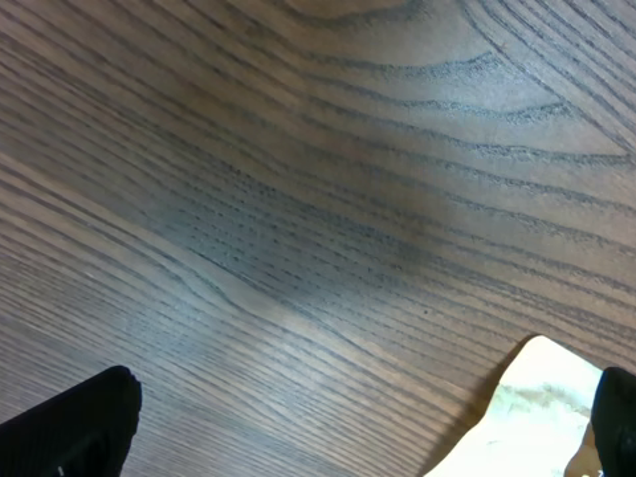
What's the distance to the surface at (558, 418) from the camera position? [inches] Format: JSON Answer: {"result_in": 7.2}
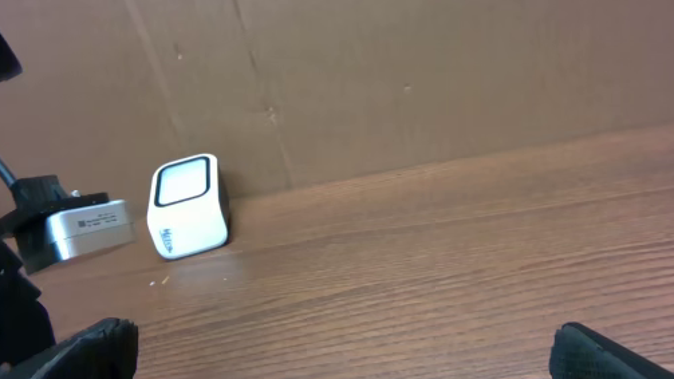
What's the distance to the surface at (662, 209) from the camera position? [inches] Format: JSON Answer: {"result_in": 15.9}
